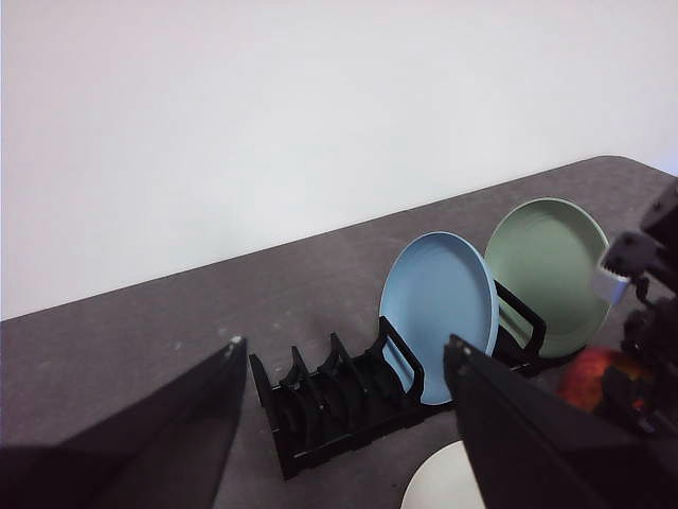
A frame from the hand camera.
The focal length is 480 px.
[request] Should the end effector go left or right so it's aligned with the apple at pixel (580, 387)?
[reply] Right.
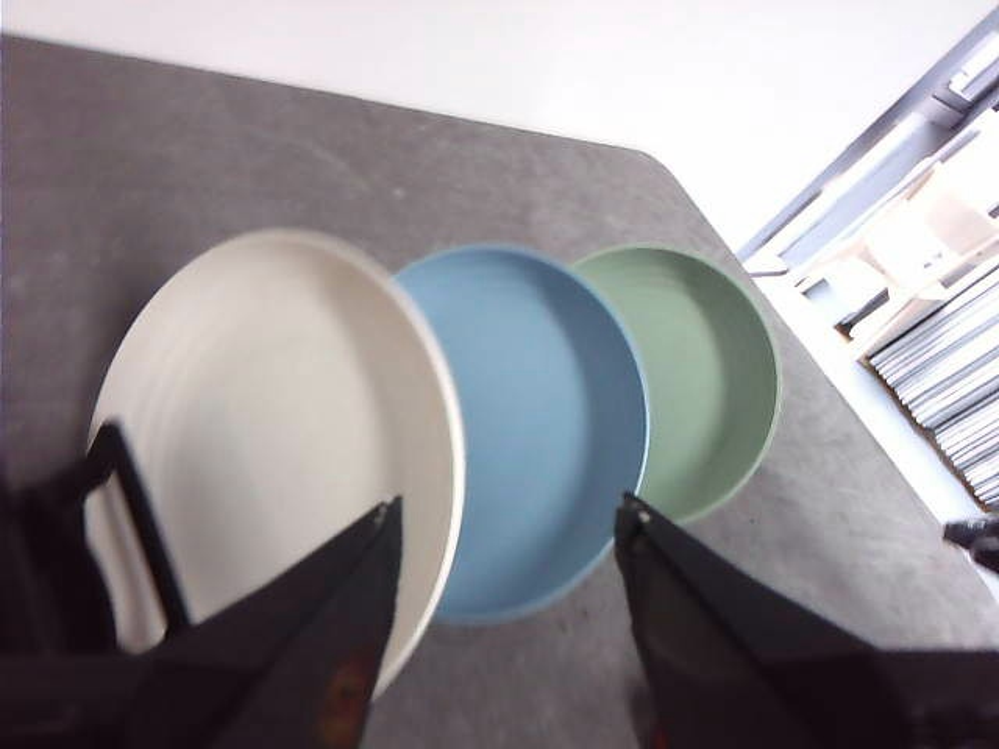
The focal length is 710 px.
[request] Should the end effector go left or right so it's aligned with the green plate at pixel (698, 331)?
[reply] Right.
